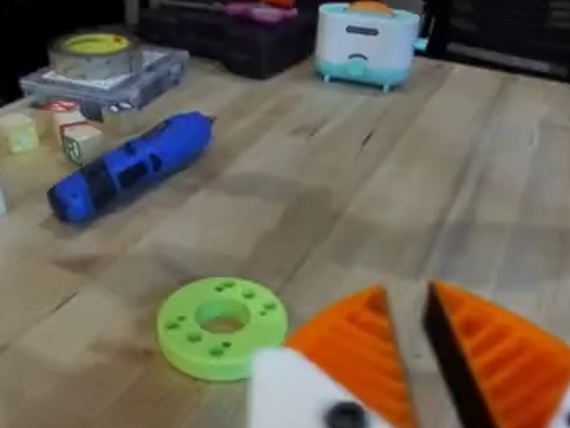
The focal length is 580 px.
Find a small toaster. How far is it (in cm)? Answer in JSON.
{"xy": [369, 44], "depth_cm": 76.7}
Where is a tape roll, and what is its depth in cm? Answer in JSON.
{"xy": [93, 50], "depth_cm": 70.3}
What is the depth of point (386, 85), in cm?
79.4
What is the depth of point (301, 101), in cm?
75.9
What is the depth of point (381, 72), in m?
0.78
